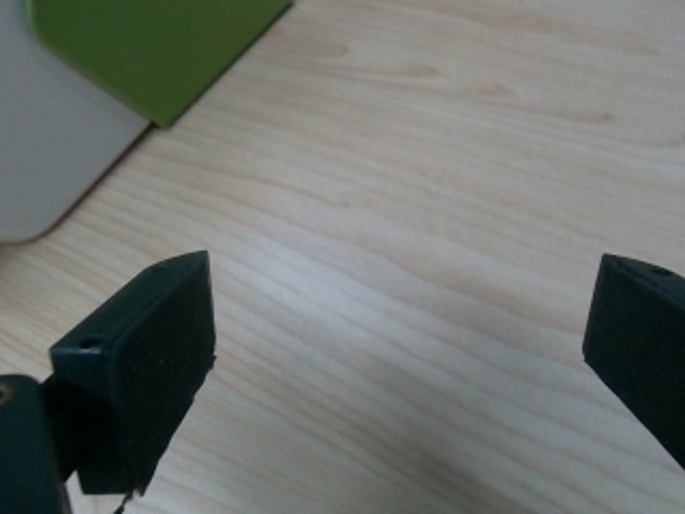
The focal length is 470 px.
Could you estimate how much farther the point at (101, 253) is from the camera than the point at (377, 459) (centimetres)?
4.7 cm
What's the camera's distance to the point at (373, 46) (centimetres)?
24.9 cm
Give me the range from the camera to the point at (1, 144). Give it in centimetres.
16.2 cm
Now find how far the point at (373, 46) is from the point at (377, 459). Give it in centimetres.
20.6 cm
